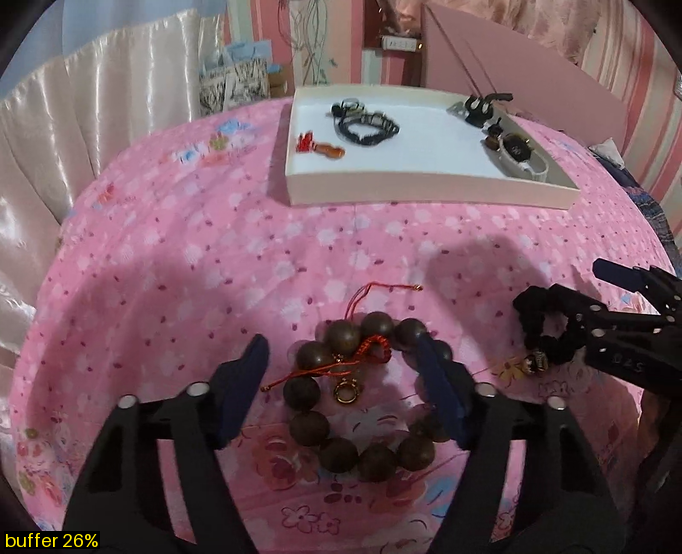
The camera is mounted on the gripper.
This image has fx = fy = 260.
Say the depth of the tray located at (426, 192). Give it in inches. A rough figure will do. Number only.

8

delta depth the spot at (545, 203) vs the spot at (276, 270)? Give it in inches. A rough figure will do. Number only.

2

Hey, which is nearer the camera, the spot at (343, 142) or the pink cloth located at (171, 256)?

pink cloth located at (171, 256)

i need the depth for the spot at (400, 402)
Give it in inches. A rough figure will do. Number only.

5

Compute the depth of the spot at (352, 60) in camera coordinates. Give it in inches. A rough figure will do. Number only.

33

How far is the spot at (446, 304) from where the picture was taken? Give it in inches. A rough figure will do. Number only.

6

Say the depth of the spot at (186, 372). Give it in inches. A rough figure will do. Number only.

5

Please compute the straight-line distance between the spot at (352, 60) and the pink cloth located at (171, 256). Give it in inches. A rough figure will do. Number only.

44

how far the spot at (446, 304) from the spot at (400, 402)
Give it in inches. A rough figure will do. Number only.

3

